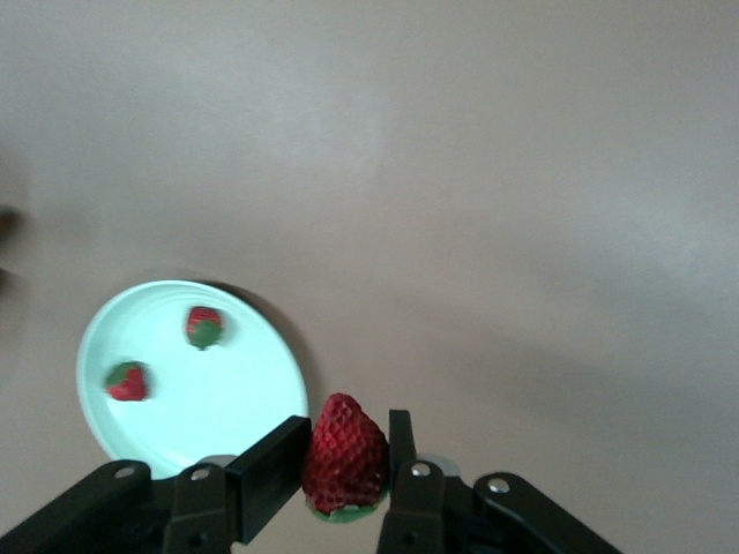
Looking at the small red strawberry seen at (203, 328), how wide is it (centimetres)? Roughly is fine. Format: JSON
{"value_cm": 3}
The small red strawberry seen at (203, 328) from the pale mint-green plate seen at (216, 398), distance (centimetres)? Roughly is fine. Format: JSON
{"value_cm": 8}
